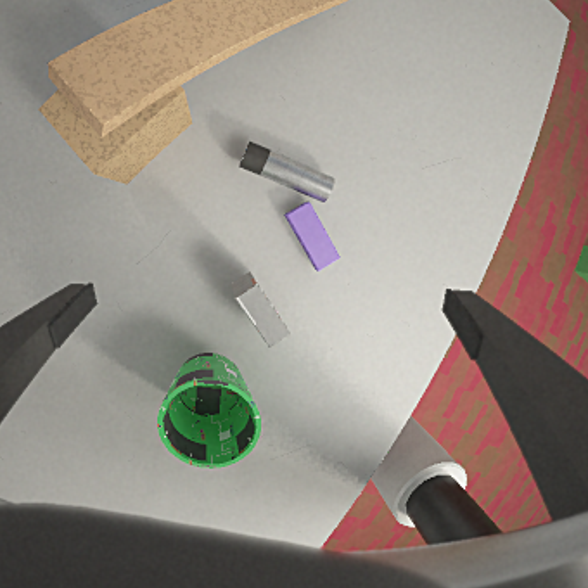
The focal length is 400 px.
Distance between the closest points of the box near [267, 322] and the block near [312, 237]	0.044m
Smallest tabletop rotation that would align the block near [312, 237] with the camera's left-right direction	60 deg
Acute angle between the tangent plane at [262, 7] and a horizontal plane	26 deg
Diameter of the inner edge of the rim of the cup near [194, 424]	0.063m
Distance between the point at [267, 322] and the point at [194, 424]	0.110m
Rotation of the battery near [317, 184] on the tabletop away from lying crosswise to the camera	23 deg
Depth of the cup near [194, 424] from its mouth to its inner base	0.063m
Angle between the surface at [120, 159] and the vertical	1 deg
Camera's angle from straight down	16 deg
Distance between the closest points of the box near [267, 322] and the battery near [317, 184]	0.070m
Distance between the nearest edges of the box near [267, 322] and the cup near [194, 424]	0.032m
